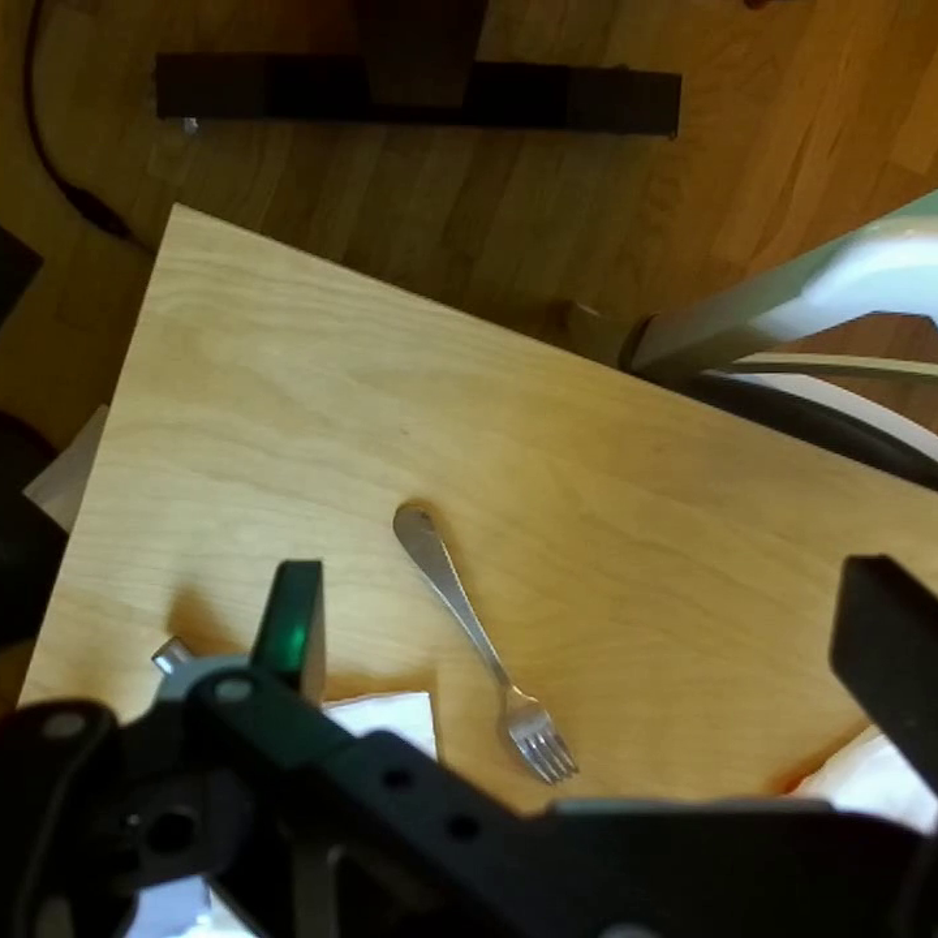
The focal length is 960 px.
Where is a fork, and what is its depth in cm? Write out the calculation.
Pixel: (524, 721)
Opposite edges: (398, 509), (561, 781)
Span in pixels = √((561 − 398)² + (781 − 509)²) = 317 px
Real span ≈ 20.5 cm
Depth = focal length × real span / span in pixels = 960 × 20.5 / 317 = 62.1 cm
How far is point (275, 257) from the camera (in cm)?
55.1
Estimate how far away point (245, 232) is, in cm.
54.8
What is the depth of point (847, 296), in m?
0.460
